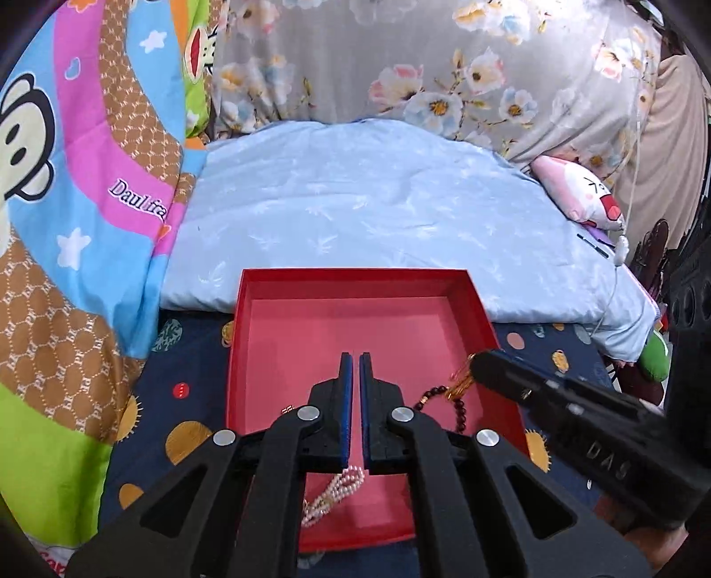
Checking: how far is the red tray at (477, 308) from my camera right now? -> 26.8cm.
Between point (403, 84) and point (460, 200), which is nearer the lens? -> Point (460, 200).
i need the depth for point (349, 178) -> 55.4cm.
Point (302, 397) and point (335, 217): which one is nearer to the camera? -> Point (302, 397).
What distance is point (512, 251) from the camera at? -> 44.7cm.
